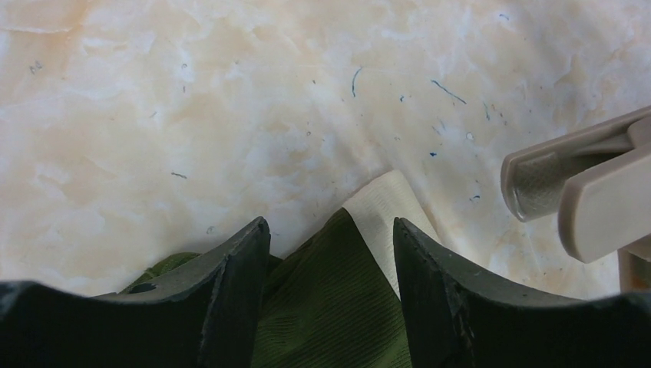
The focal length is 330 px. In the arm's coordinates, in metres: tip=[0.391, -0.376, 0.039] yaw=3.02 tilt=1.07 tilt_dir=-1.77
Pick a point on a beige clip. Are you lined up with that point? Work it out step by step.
Beige clip: at (579, 175)
Spot straight below the gripper: (328, 228)
Error right in the image ≈ 0.039 m
Error up in the image ≈ 0.004 m
Image right, in the arm's axes = (cos(yaw), sin(yaw)) = (cos(3.02), sin(3.02)) = (-0.993, 0.121)
Image up, in the arm's axes = (-sin(yaw), cos(yaw)) = (-0.121, -0.993)
Move = error right × image right + error up × image up = 0.039 × (-0.993, 0.121) + 0.004 × (-0.121, -0.993) = (-0.039, 0.001) m
Target = tip + move = (0.391, -0.376) + (-0.039, 0.001) = (0.352, -0.375) m
Length of the move = √((-0.039)² + 0.001²) = 0.039 m
Lined up (within 0.02 m)? 0.039 ≥ 0.02, so no
